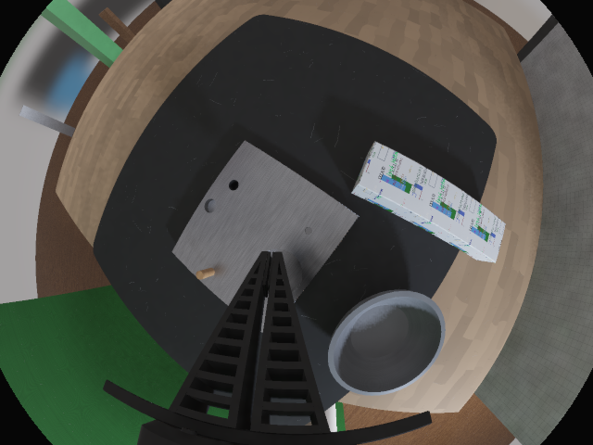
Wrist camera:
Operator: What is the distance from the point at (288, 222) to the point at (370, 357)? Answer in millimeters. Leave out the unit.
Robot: 160
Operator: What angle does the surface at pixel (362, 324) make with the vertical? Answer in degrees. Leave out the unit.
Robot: 89
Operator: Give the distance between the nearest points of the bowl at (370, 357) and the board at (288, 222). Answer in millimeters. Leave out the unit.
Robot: 41
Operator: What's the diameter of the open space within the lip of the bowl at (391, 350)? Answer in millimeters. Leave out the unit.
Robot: 98
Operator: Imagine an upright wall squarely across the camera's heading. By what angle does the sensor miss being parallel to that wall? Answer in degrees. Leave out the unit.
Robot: 83
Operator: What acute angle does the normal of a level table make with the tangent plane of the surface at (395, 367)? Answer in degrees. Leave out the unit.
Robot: 34
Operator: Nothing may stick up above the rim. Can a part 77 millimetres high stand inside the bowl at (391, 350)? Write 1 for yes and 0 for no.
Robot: 0
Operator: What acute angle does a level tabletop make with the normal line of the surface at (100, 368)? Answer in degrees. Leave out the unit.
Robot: 0
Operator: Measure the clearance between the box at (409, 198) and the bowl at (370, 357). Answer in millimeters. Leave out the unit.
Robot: 57
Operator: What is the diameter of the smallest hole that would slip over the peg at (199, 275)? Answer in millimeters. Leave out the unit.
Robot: 8
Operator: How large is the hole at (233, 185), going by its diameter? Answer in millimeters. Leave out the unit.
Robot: 10
